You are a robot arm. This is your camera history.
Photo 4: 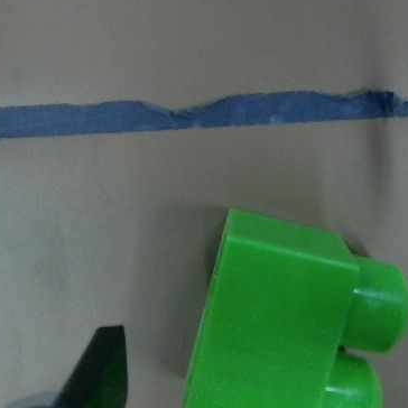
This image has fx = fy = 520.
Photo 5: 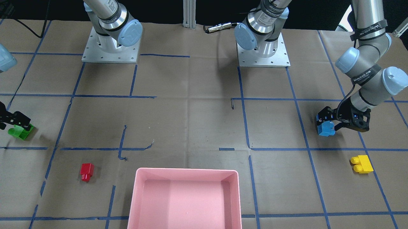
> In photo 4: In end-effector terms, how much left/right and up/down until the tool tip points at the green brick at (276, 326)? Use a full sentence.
Move 0.003 m to the left and 0.011 m up to align with the green brick at (276, 326).
